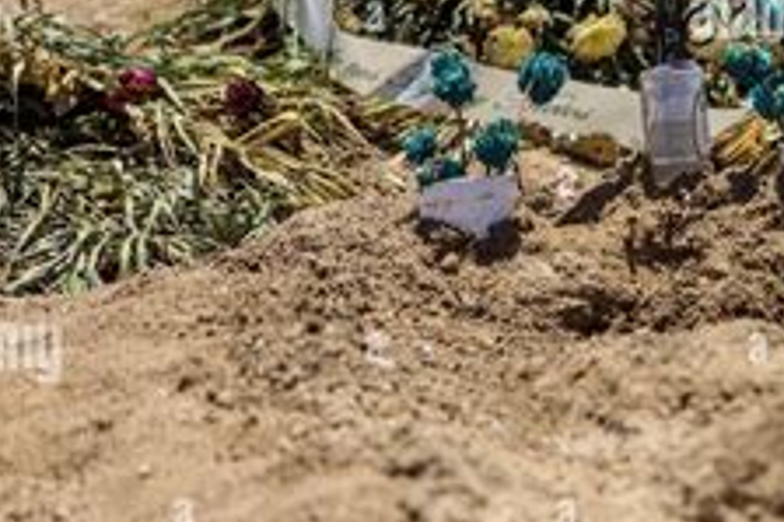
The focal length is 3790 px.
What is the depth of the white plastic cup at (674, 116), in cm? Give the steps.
Endpoints: (666, 63), (673, 184)
True size ≈ 24.8 cm
Size in the image = sqrt((673 - 666)^2 + (184 - 63)^2) = 121 px
Distance from the camera = focal length * true size / size in the image = 3790 * 24.8 / 121 = 776.8 cm
